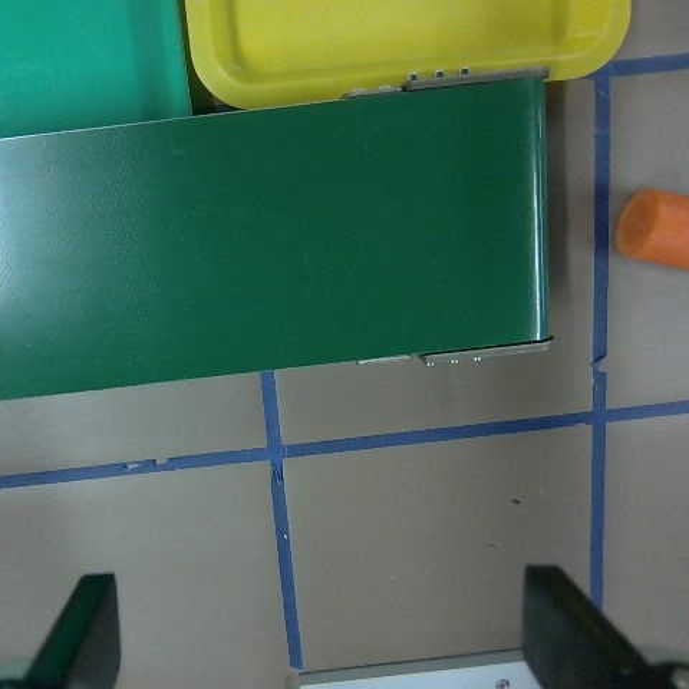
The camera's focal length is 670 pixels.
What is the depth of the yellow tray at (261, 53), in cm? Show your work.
Physical span ≈ 25.5 cm
Edges: (191, 53), (613, 53)
Span in the image = 613 - 191 = 422 px
Depth = focal length × physical span / span in the image = 670 × 25.5 / 422 = 40.5 cm
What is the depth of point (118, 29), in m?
0.42
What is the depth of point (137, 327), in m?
0.39
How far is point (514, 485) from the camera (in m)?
0.50
